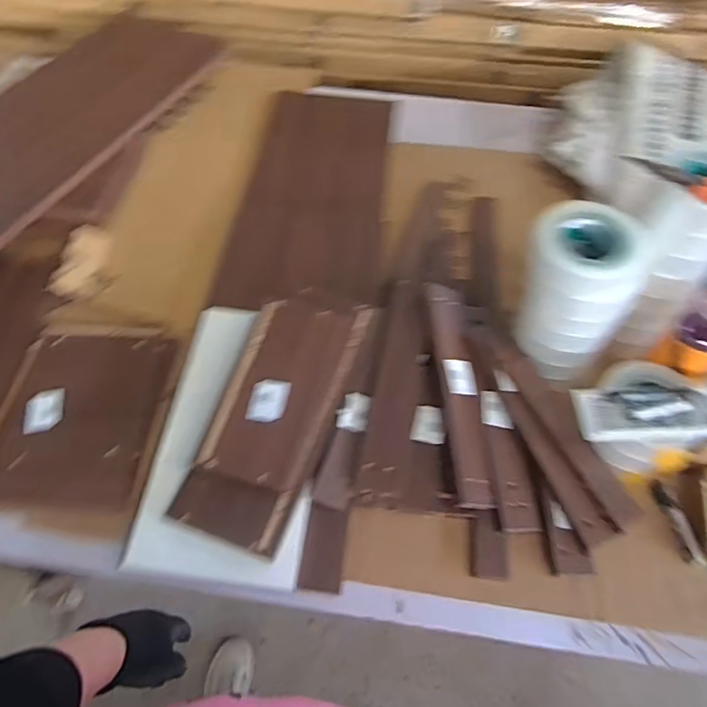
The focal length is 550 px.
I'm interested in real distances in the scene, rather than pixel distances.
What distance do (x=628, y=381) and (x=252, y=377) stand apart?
1.844 ft

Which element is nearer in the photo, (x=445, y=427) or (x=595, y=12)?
(x=445, y=427)

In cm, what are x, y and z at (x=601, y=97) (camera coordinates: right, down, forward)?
(57.3, -59.2, 127.3)

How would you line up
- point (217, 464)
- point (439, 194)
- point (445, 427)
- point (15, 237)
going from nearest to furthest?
point (217, 464)
point (445, 427)
point (15, 237)
point (439, 194)

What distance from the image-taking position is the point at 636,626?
762 millimetres

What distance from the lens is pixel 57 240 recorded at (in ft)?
3.447

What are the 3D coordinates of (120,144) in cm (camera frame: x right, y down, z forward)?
(-50.0, -44.9, 118.6)

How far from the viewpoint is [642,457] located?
31.53 inches

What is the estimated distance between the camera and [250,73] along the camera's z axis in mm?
1394

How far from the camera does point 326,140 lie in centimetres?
121.2

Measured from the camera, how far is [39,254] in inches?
40.79

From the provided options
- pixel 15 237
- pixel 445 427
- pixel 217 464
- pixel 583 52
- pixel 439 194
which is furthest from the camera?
pixel 583 52

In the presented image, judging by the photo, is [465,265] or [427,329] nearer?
[427,329]

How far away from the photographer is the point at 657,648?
0.746 m

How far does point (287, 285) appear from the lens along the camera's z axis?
41.91 inches

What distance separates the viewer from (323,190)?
1.135 metres

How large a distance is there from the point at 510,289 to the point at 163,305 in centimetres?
65.3

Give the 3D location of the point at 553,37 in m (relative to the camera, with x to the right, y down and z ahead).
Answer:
(0.487, -0.769, 1.339)

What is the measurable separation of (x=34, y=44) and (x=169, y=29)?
53.4 centimetres

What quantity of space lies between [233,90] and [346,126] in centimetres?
32.7

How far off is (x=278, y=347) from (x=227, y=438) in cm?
15.5

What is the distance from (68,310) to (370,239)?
581 millimetres

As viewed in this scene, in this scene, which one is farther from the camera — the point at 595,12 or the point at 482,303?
the point at 595,12
